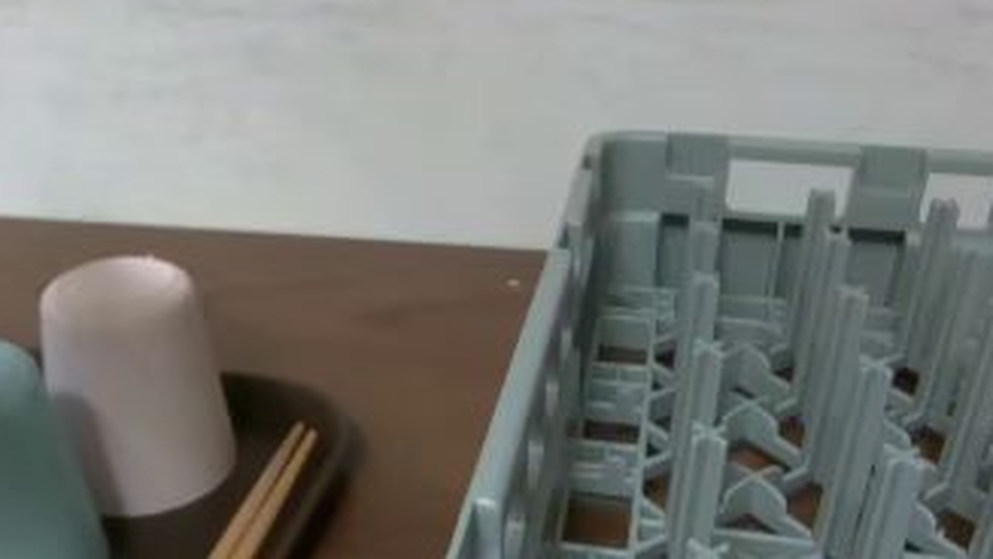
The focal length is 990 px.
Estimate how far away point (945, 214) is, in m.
0.47
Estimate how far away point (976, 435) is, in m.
0.38
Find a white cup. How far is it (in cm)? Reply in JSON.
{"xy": [122, 329], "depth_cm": 35.4}
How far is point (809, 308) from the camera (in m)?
0.46
